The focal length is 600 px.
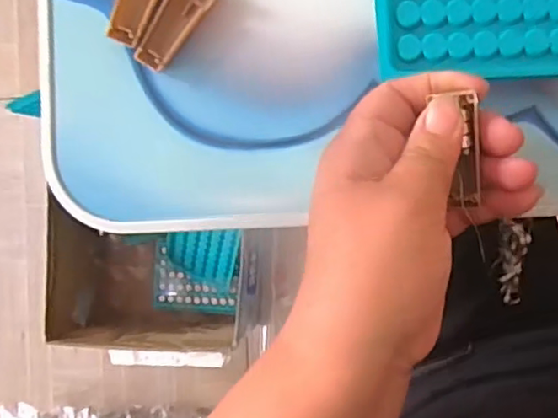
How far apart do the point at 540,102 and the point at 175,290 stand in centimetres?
64.3

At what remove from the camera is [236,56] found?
0.981 feet

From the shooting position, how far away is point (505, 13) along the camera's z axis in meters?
0.258

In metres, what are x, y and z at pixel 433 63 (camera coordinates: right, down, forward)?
(0.071, -0.067, 0.267)

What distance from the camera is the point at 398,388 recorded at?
9.14 inches

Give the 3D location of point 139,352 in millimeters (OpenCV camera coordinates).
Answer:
(-152, 161, 732)

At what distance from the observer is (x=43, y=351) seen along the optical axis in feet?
3.013

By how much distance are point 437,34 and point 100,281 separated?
0.677 meters

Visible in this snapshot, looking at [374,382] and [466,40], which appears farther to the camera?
[466,40]

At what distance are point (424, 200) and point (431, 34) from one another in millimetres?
99

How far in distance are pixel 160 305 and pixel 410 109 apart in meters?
0.668

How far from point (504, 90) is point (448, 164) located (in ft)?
0.253

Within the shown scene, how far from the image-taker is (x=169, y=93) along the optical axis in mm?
306

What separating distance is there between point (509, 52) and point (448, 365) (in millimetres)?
171

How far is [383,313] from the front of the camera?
205 mm

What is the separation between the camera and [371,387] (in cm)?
22.0

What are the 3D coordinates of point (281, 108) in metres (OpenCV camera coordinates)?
(0.003, -0.048, 0.290)

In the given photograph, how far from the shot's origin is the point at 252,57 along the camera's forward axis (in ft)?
0.975

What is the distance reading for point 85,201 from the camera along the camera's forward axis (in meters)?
0.321
